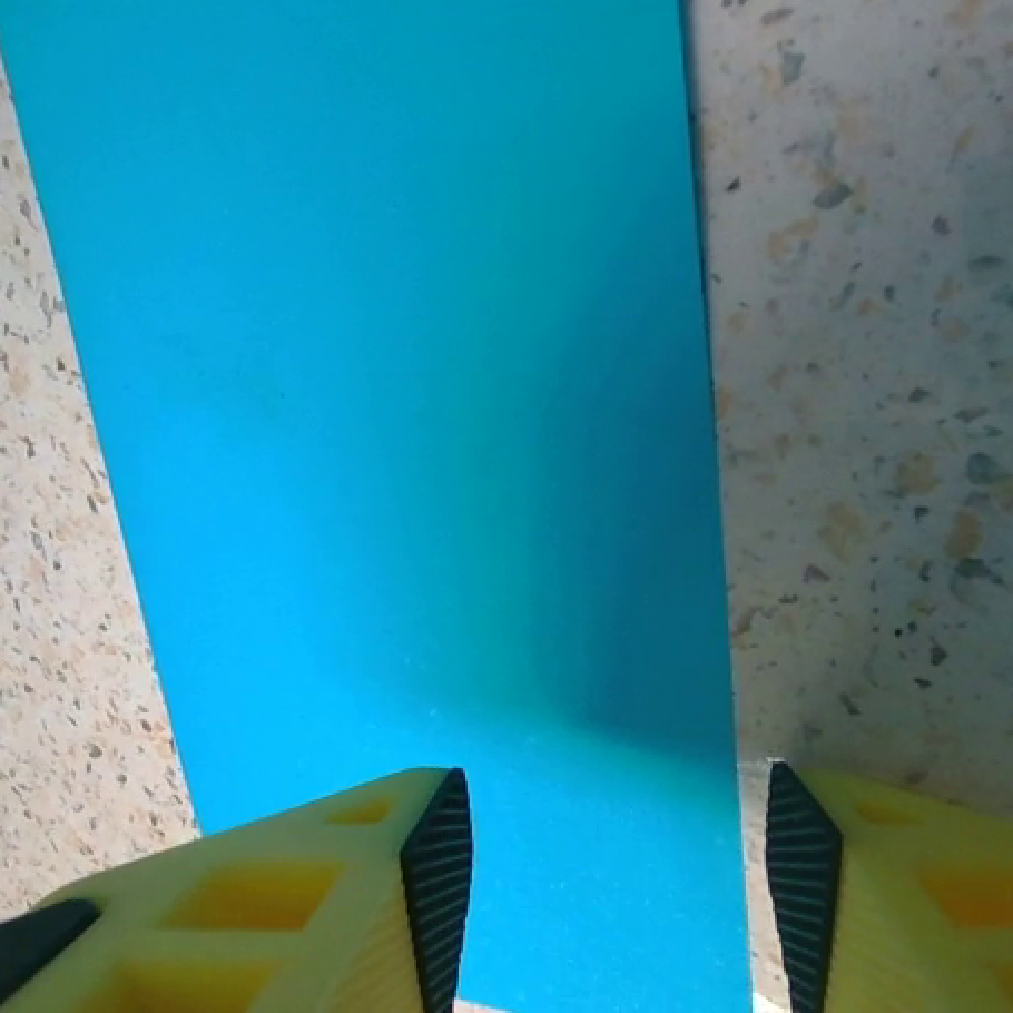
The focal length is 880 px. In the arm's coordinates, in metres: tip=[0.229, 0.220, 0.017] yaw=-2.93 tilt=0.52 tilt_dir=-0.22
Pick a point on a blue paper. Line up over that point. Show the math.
Blue paper: at (368, 190)
Spot straight below the gripper: (660, 763)
Offset right in the picture: about -0.036 m
Offset up in the picture: about 0.065 m
Picture right, in the arm's axes = (cos(yaw), sin(yaw)) = (cos(-2.93), sin(-2.93)) = (-0.978, -0.210)
Picture up, in the arm's axes = (-sin(yaw), cos(yaw)) = (0.210, -0.978)
Move = offset right * picture right + offset up * picture up = -0.036 * (-0.978, -0.210) + 0.065 * (0.210, -0.978) = (0.049, -0.056) m
Goal = tip + move = (0.229, 0.220) + (0.049, -0.056) = (0.278, 0.164) m
Distance to move = sqrt(0.049^2 + (-0.056)^2) = 0.074 m
Lined up before moving (within 0.02 m)? 0.074 >= 0.02, so no
